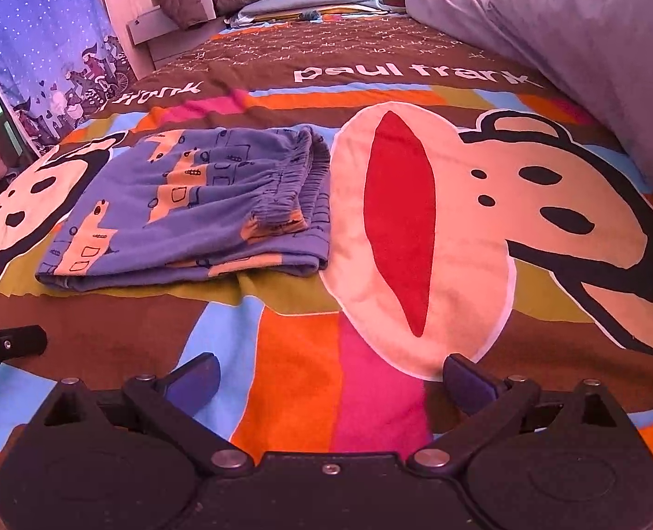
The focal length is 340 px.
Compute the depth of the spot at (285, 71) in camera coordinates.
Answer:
The camera sees the spot at (285, 71) at a depth of 539mm.
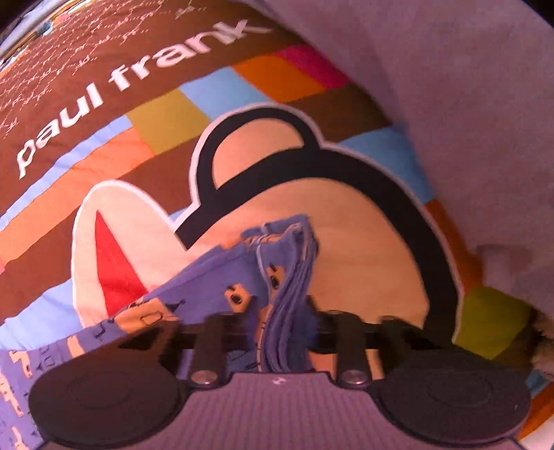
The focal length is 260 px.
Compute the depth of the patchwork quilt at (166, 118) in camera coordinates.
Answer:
The camera sees the patchwork quilt at (166, 118) at a depth of 220mm.
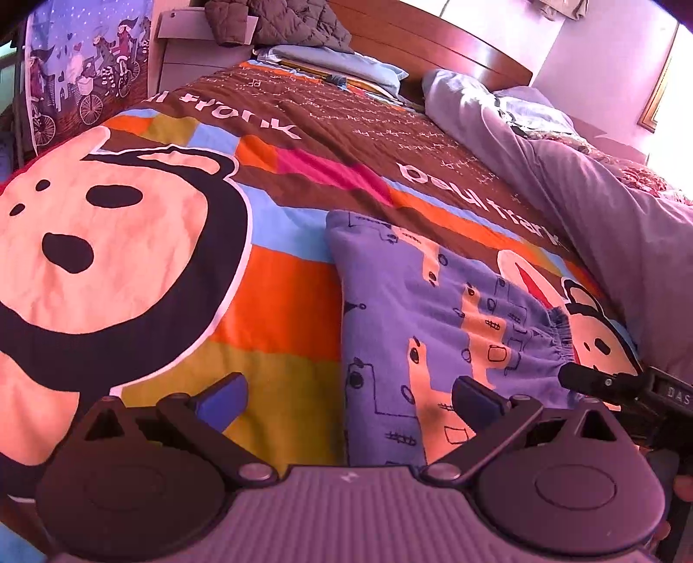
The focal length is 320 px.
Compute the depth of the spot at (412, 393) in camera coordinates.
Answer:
The camera sees the spot at (412, 393) at a depth of 148mm.
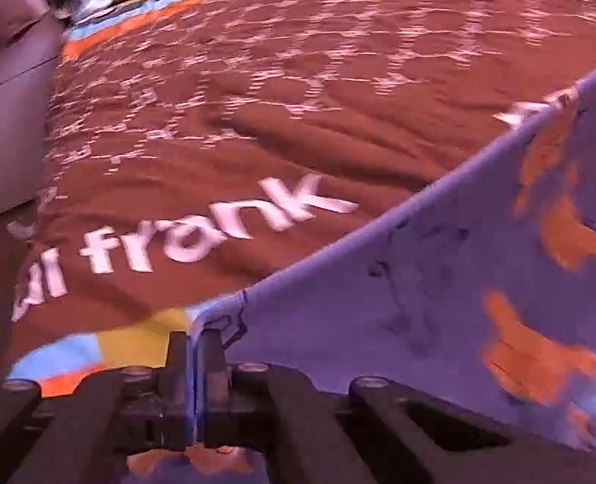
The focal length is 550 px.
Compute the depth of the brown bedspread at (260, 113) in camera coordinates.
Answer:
The camera sees the brown bedspread at (260, 113) at a depth of 565mm.
